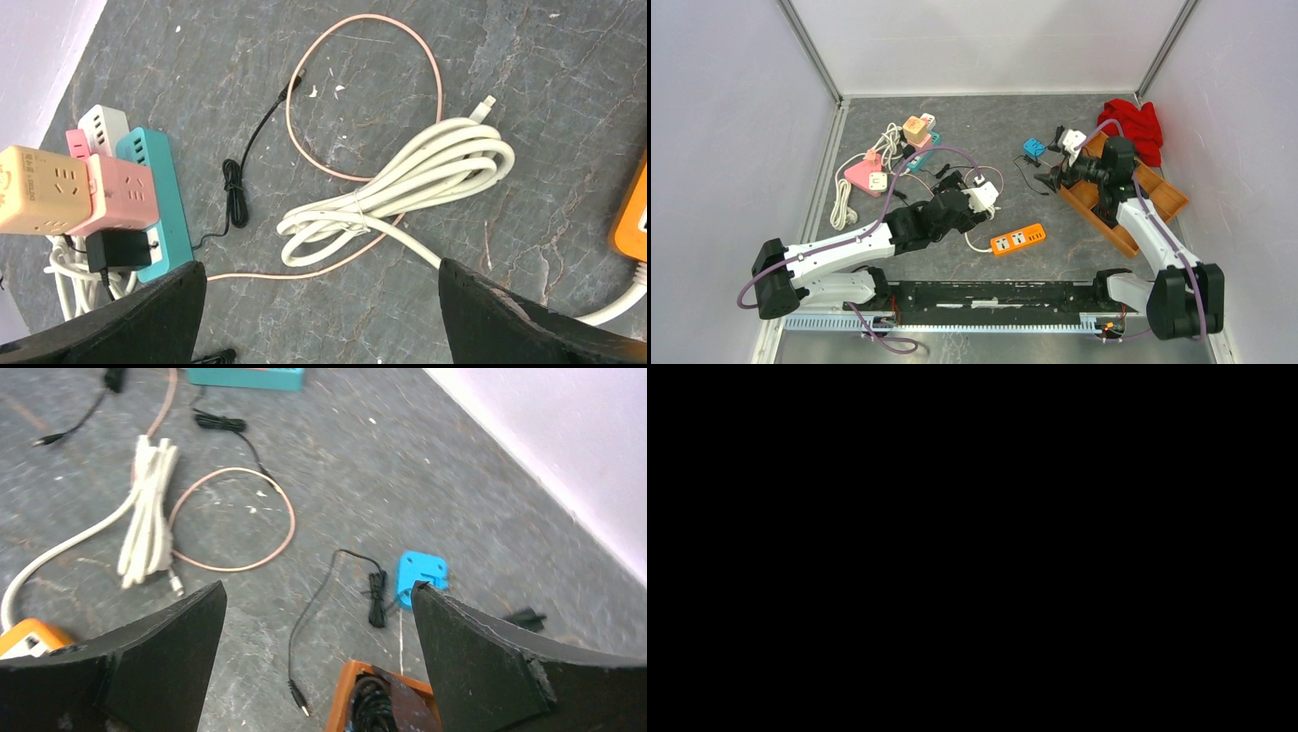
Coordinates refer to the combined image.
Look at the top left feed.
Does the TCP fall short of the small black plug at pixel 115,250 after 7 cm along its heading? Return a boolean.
True

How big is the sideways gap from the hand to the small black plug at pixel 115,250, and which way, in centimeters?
left by 18.9

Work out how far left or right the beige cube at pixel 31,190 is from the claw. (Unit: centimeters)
left by 21.9

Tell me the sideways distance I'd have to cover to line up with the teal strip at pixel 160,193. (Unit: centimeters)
left by 16.1

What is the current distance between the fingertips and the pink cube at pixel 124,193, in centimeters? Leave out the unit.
28.0

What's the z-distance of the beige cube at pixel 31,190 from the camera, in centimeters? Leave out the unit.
30.1

